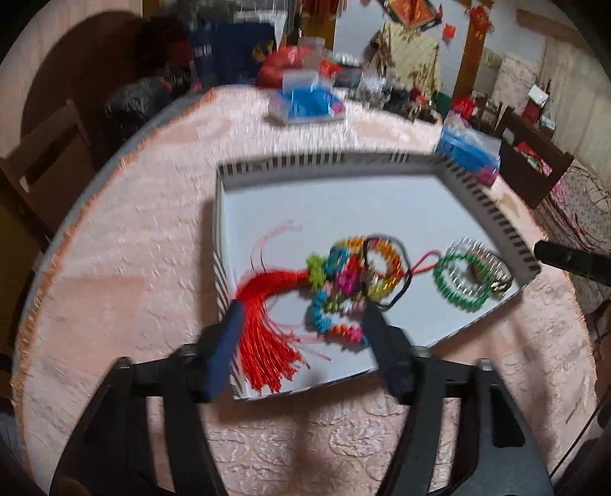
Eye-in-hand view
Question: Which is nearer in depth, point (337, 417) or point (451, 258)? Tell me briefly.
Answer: Going with point (337, 417).

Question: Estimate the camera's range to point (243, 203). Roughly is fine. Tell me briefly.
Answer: Roughly 239 millimetres from the viewpoint.

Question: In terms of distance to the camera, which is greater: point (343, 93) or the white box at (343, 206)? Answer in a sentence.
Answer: Point (343, 93) lies farther out.

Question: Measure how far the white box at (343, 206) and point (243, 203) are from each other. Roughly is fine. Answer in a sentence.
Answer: It comes to 106 millimetres.

